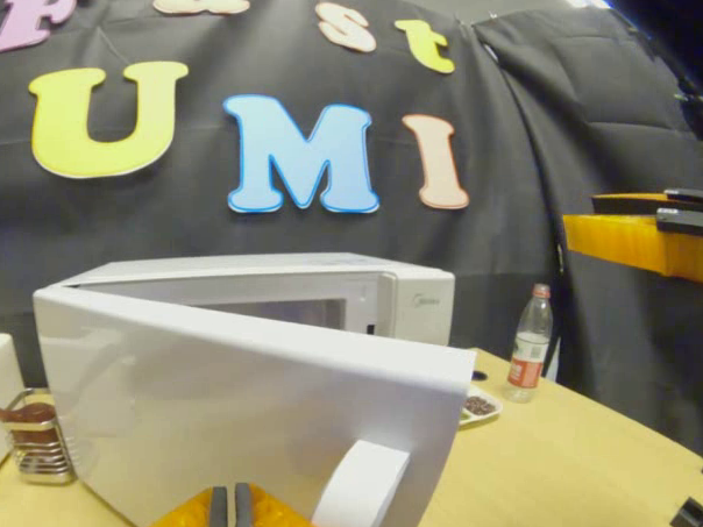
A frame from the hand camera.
[request] How far do you reckon the surface at (x=412, y=320) is from the surface at (x=262, y=526)? No need to be exact. Write numbers in words.
[reply] Three hundred twenty-one millimetres.
[request] How far do you reckon the surface at (x=470, y=237) is from the surface at (x=532, y=404)? No need to be exact. Write numbers in words.
[reply] Five hundred seventy-three millimetres.
[request] How far do you reckon the surface at (x=341, y=107) is from the surface at (x=295, y=179)? No need to be exact. Write numbers in words.
[reply] Two hundred sixty-seven millimetres.
[request] quick q: the surface at (x=412, y=320) farther from cam than the surface at (x=532, y=404)?
[reply] Nope.
[request] What's the camera's distance to the surface at (x=341, y=107)? No need to be exact. Write numbers in words.
[reply] Eight hundred sixty-eight millimetres.
[request] Along the camera's viewing axis, how much farther is the surface at (x=105, y=353) than the surface at (x=262, y=526)? No need to be exact. Write numbers in words.
[reply] Ninety-four millimetres.
[request] What's the depth of the surface at (x=470, y=237) in this frame? No need to be exact. Write numbers in words.
[reply] One thousand sixty millimetres.
[request] Tell me the distance between the camera and the surface at (x=295, y=179). No need to be exact. Write numbers in words.
[reply] Eight hundred eight millimetres.
